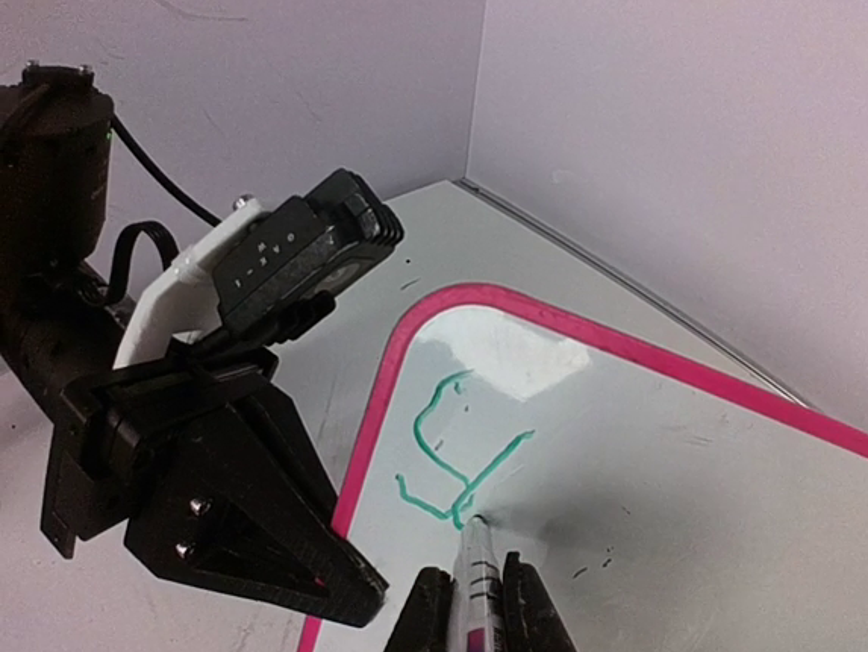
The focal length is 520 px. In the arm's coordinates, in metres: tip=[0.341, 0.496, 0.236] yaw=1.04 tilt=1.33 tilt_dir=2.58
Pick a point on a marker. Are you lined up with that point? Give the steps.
Marker: at (476, 575)
Going straight down, the gripper lands at: (485, 586)
Offset right in the image ≈ -0.003 m
Offset up in the image ≈ -0.002 m
Image right, in the arm's axes = (cos(yaw), sin(yaw)) = (cos(1.04), sin(1.04)) = (0.506, 0.862)
Image up, in the arm's axes = (-sin(yaw), cos(yaw)) = (-0.862, 0.506)
Move = offset right · image right + offset up · image up = -0.003 · (0.506, 0.862) + (-0.002) · (-0.862, 0.506) = (0.000, -0.004) m
Target = tip + move = (0.341, 0.496) + (0.000, -0.004) = (0.341, 0.492) m
Length of the move = √(0.000² + (-0.004)²) = 0.004 m
Lined up (within 0.02 m)? 0.004 < 0.02, so yes
